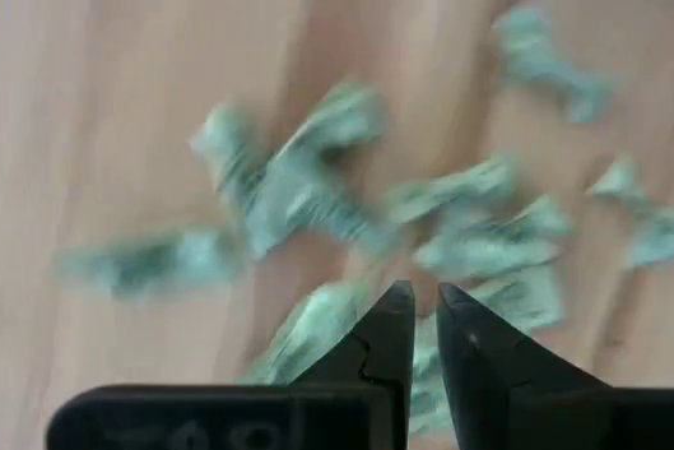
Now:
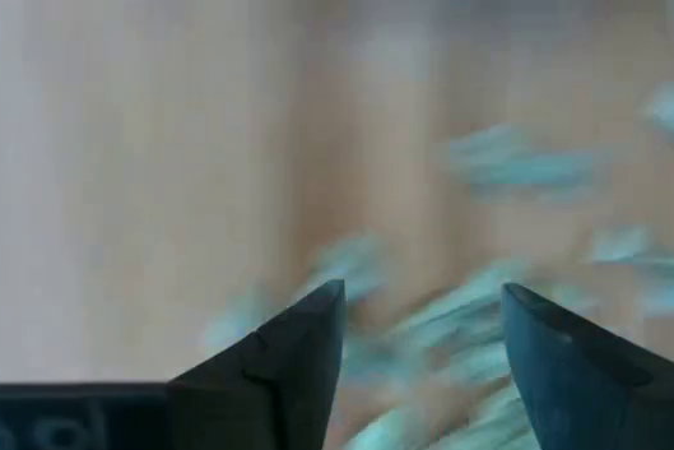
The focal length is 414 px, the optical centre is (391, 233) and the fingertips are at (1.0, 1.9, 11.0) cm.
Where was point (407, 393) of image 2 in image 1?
[378, 264]
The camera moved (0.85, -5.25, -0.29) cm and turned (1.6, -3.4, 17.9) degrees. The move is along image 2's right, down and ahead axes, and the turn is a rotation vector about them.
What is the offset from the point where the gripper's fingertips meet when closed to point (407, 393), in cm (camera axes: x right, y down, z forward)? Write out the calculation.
Match in image 1: (378, 264)
Lens distortion: small
With the camera's turn undone = (378, 264) rotated by (-1.6, 3.4, -17.9) degrees = (414, 274)
Disparity in y = 274 - 393 = -119 px
Pixels from centre = 274 - 233 = 41 px
Depth = (focal length * move down - pixels from centre * move ahead) / disparity = (414 * (-5.25) - 41 * (-0.29)) / (-119) = (-2173.5 - (-11.89)) / (-119) = -2161.61 / (-119) = 18.2 cm
Right of the camera = (x - centre x) * depth / focal length = (407 - 391) * 18.2 / 414 = 0.7 cm
Down from the camera = (y - centre y) * depth / focal length = (393 - 233) * 18.2 / 414 = 7.0 cm
From the fingertips = (right, down, depth) - fingertips = (0.7, 7.0, 18.2) - (1.0, 1.9, 11.0) = (-0.3, 5.1, 7.2) cm
Would the fingertips close on that exact spot? no
